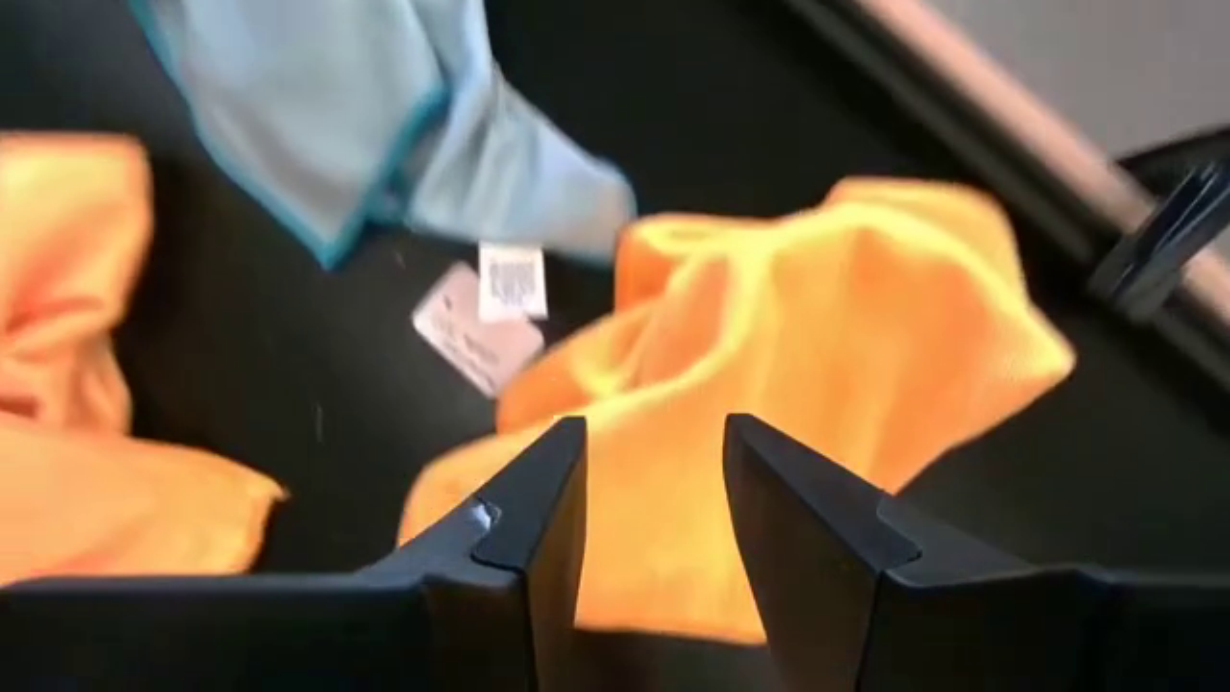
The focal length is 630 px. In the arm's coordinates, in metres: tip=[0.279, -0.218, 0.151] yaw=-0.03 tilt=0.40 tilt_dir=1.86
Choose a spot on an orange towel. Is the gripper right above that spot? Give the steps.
Orange towel: at (771, 385)
Where the gripper would land: (683, 406)
Gap right in the image ≈ 0.030 m
Gap up in the image ≈ 0.007 m
Image right, in the arm's axes = (cos(yaw), sin(yaw)) = (cos(-0.03), sin(-0.03)) = (1.000, -0.030)
Image up, in the arm's axes = (-sin(yaw), cos(yaw)) = (0.030, 1.000)
Move = gap right × image right + gap up × image up = 0.030 × (1.000, -0.030) + 0.007 × (0.030, 1.000) = (0.030, 0.006) m
New position = tip + move = (0.279, -0.218) + (0.030, 0.006) = (0.309, -0.212) m
Length of the move = √(0.030² + 0.006²) = 0.031 m
Lined up (within 0.02 m)? 0.031 ≥ 0.02, so no
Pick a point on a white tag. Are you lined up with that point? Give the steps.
White tag: at (489, 304)
Where the gripper would land: (683, 406)
Gap right in the image ≈ -0.073 m
Gap up in the image ≈ 0.036 m
Image right, in the arm's axes = (cos(yaw), sin(yaw)) = (cos(-0.03), sin(-0.03)) = (1.000, -0.030)
Image up, in the arm's axes = (-sin(yaw), cos(yaw)) = (0.030, 1.000)
Move = gap right × image right + gap up × image up = -0.073 × (1.000, -0.030) + 0.036 × (0.030, 1.000) = (-0.072, 0.038) m
New position = tip + move = (0.279, -0.218) + (-0.072, 0.038) = (0.207, -0.180) m
Length of the move = √((-0.072)² + 0.038²) = 0.081 m
Lined up (within 0.02 m)? 0.081 ≥ 0.02, so no
